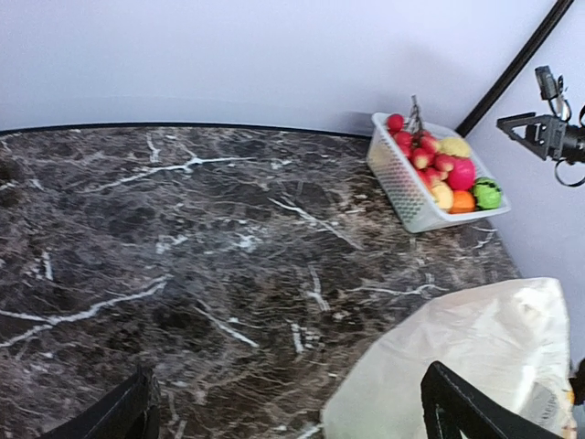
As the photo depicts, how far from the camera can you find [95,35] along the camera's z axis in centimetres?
34.5

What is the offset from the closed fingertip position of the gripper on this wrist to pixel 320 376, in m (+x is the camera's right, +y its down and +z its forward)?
(0.041, 0.136, 0.257)

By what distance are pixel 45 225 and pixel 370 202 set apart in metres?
0.536

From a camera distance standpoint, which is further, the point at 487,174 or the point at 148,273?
the point at 487,174

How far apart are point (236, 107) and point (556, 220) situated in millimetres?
853

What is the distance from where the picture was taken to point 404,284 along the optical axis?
1.596ft

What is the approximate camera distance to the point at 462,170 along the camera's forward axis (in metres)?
0.565

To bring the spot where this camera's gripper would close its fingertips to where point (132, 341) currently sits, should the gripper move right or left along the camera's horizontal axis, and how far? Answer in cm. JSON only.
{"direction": "left", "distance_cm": 16.8}

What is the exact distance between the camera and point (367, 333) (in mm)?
409

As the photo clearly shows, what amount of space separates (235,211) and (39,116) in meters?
0.390

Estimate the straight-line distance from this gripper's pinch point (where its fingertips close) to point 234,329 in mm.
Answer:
273

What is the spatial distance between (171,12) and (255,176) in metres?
0.293

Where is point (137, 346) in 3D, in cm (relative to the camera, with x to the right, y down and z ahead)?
(-15.9, 13.5, 29.5)

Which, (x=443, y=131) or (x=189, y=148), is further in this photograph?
(x=443, y=131)

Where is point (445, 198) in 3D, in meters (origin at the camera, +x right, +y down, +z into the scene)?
(0.319, -0.043, 0.565)

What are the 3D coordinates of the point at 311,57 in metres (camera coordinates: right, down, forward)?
(0.048, -0.296, 0.515)

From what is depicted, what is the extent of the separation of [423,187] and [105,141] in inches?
20.60

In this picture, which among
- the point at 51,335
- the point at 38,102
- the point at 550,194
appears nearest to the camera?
the point at 51,335

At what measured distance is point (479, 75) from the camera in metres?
0.674

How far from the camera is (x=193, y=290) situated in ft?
1.175

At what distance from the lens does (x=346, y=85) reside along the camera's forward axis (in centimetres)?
59.8

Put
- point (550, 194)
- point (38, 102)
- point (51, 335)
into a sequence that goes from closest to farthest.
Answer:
1. point (51, 335)
2. point (38, 102)
3. point (550, 194)

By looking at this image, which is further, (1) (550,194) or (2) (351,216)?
(1) (550,194)

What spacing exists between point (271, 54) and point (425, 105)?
0.456m

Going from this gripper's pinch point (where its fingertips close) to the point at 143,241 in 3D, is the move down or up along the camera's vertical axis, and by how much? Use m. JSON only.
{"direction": "up", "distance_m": 0.027}

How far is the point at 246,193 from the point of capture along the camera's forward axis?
18.79 inches

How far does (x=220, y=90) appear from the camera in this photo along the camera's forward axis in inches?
20.35
